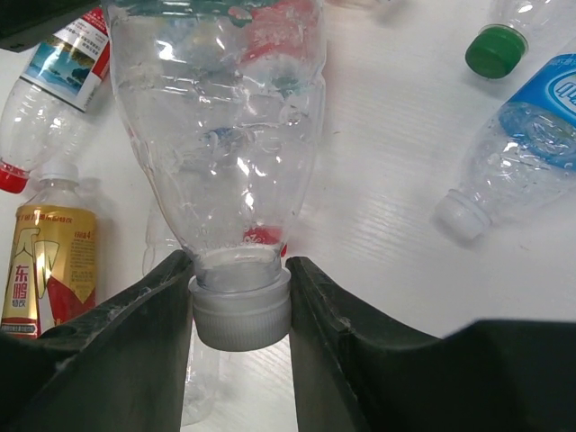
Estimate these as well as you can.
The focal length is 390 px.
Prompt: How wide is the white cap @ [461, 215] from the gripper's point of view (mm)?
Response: 31 millimetres wide.

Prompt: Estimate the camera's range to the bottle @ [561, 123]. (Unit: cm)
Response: I'd estimate 21.8 centimetres.

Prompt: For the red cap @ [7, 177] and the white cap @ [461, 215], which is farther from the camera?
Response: Probably the red cap.

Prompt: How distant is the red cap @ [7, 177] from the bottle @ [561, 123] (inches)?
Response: It comes to 16.9 inches.

